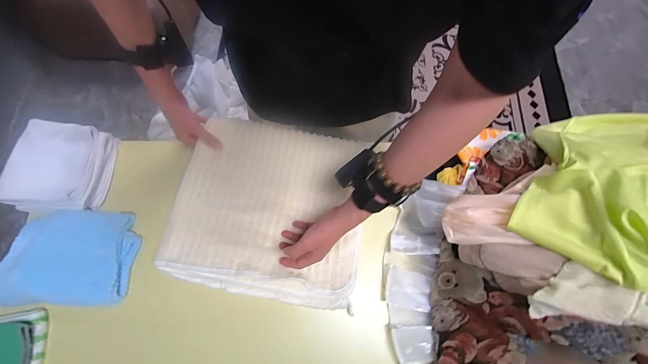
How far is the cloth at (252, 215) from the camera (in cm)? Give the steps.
Edges: (173, 203), (360, 239)
Actual size ~ 37.6 cm
Apparent size = sqrt((360 - 173)**2 + (239 - 203)**2) = 190 px
Focal length ~ 280 px
Depth = focal length * actual size / apparent size = 280 * 37.6 / 190 = 55.4 cm
